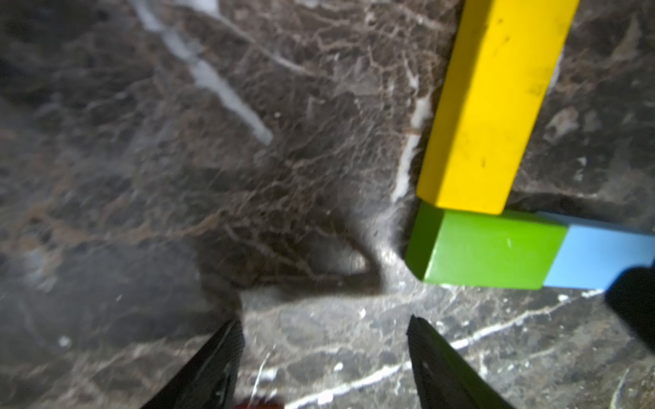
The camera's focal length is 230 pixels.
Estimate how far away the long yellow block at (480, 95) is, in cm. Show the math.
True size ≈ 3.2 cm
Opposite edges: (443, 86), (538, 111)
Apparent size = √((538 - 443)² + (111 - 86)²) = 98 px
Depth = focal length × true size / apparent size = 230 × 3.2 / 98 = 7.5 cm
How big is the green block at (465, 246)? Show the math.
True size ≈ 6.2 cm
Opposite edges: (410, 241), (556, 255)
Apparent size = √((556 - 410)² + (255 - 241)²) = 147 px
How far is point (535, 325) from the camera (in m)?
0.130
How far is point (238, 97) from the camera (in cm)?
7.5
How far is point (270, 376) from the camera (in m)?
0.110
